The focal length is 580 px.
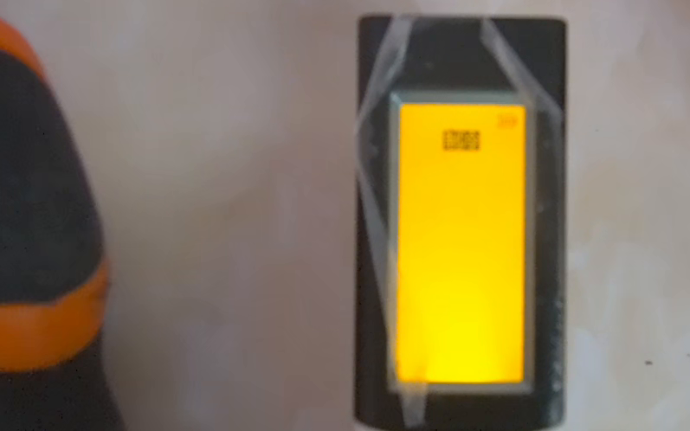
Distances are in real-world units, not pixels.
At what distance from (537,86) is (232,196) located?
60 mm

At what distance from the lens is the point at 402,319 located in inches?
2.95

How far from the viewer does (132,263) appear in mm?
105

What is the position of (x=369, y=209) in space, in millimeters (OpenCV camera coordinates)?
(4, -1, 77)

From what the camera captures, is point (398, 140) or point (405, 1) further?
point (405, 1)

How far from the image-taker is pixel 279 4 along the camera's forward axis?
12.0cm

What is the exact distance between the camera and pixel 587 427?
12.8 cm

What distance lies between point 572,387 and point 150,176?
0.10m

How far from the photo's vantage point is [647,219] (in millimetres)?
141

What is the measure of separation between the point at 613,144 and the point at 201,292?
10.3 cm

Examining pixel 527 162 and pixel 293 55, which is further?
pixel 293 55

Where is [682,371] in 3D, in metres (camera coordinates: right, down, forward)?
(0.089, 0.039, 0.138)

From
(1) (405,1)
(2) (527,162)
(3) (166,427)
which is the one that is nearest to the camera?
(2) (527,162)

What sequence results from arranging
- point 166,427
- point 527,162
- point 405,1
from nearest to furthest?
point 527,162 → point 166,427 → point 405,1

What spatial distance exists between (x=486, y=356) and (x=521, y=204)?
0.02m

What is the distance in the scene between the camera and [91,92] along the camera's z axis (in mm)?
108

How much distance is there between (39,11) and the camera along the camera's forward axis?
10.8 cm

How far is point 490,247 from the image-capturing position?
0.07m

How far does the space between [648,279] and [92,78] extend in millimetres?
129

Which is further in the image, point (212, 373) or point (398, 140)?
point (212, 373)

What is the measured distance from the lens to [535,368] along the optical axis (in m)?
0.07

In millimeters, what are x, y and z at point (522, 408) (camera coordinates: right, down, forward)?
(23, 24, 72)
